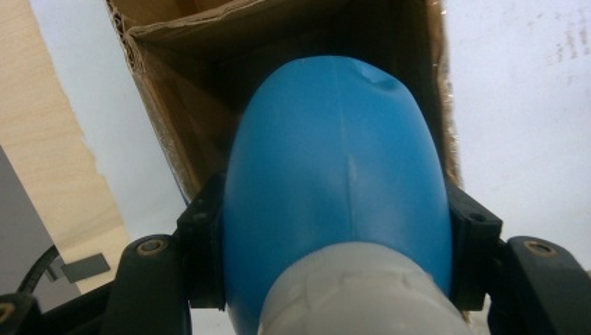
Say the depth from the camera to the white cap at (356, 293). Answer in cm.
5.2
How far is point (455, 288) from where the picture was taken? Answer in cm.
8.1
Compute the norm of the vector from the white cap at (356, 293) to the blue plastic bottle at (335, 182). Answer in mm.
26
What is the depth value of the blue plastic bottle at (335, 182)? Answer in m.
0.071
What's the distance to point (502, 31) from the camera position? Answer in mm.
265
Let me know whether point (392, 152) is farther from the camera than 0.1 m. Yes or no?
no
